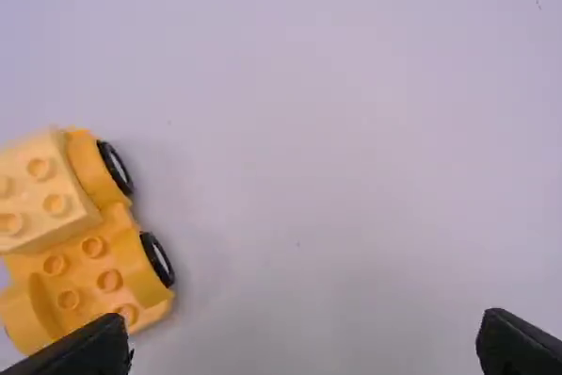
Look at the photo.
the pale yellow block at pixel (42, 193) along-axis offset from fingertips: 5.8 centimetres
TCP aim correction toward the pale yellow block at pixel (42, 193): left 10.2 centimetres, up 1.2 centimetres
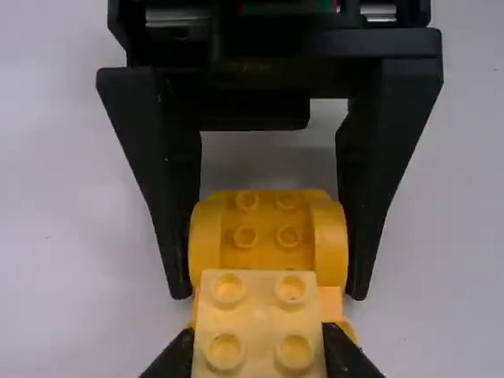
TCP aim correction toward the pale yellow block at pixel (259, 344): left 0.0 centimetres, up 0.8 centimetres
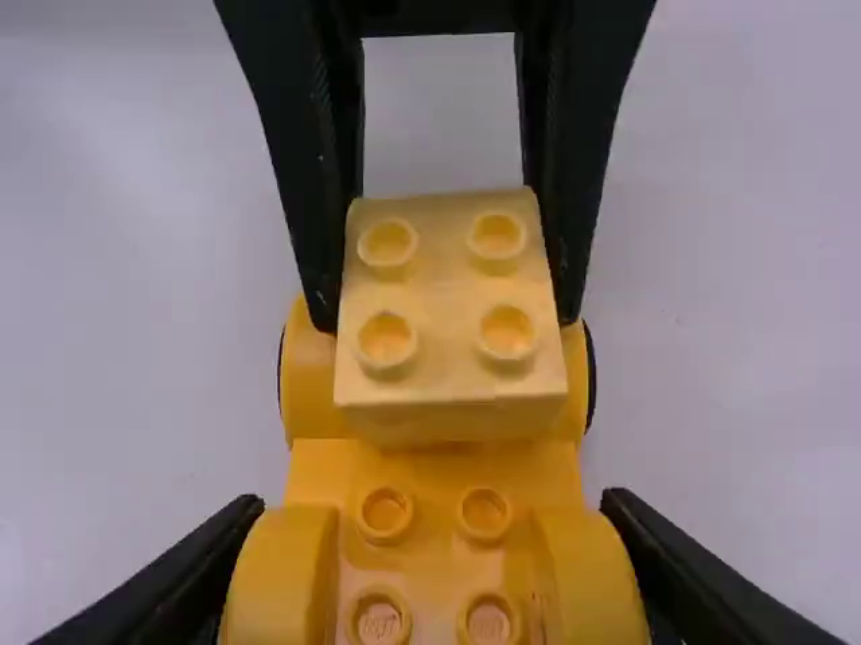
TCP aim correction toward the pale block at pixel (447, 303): right 0.2 centimetres, up 4.0 centimetres
